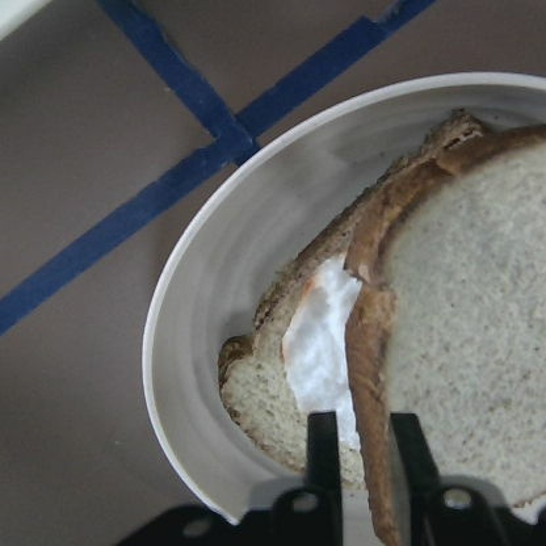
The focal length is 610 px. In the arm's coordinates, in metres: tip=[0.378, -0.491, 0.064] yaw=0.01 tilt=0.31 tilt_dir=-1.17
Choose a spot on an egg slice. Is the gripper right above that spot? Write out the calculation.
Egg slice: at (302, 356)
Going straight down, the gripper lands at: (346, 392)
Offset right in the image ≈ -0.011 m
Offset up in the image ≈ -0.001 m
Image right, in the arm's axes = (cos(yaw), sin(yaw)) = (cos(0.01), sin(0.01)) = (1.000, 0.010)
Image up, in the arm's axes = (-sin(yaw), cos(yaw)) = (-0.010, 1.000)
Move = offset right * image right + offset up * image up = -0.011 * (1.000, 0.010) + (-0.001) * (-0.010, 1.000) = (-0.011, -0.001) m
Goal = tip + move = (0.378, -0.491) + (-0.011, -0.001) = (0.367, -0.492) m
Distance to move = sqrt((-0.011)^2 + (-0.001)^2) = 0.011 m
Lined up (within 0.02 m)? 0.011 < 0.02, so yes
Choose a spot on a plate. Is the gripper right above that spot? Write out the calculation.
Plate: at (204, 260)
Going straight down, the gripper lands at: (346, 392)
Offset right in the image ≈ -0.040 m
Offset up in the image ≈ 0.034 m
Image right, in the arm's axes = (cos(yaw), sin(yaw)) = (cos(0.01), sin(0.01)) = (1.000, 0.010)
Image up, in the arm's axes = (-sin(yaw), cos(yaw)) = (-0.010, 1.000)
Move = offset right * image right + offset up * image up = -0.040 * (1.000, 0.010) + 0.034 * (-0.010, 1.000) = (-0.040, 0.034) m
Goal = tip + move = (0.378, -0.491) + (-0.040, 0.034) = (0.338, -0.457) m
Distance to move = sqrt((-0.040)^2 + 0.034^2) = 0.052 m
Lined up (within 0.02 m)? 0.052 >= 0.02, so no
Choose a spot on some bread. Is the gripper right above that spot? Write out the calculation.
Bread: at (512, 310)
Going straight down, the gripper lands at: (346, 392)
Offset right in the image ≈ 0.051 m
Offset up in the image ≈ 0.020 m
Image right, in the arm's axes = (cos(yaw), sin(yaw)) = (cos(0.01), sin(0.01)) = (1.000, 0.010)
Image up, in the arm's axes = (-sin(yaw), cos(yaw)) = (-0.010, 1.000)
Move = offset right * image right + offset up * image up = 0.051 * (1.000, 0.010) + 0.020 * (-0.010, 1.000) = (0.051, 0.021) m
Goal = tip + move = (0.378, -0.491) + (0.051, 0.021) = (0.429, -0.470) m
Distance to move = sqrt(0.051^2 + 0.021^2) = 0.055 m
Lined up (within 0.02 m)? 0.055 >= 0.02, so no
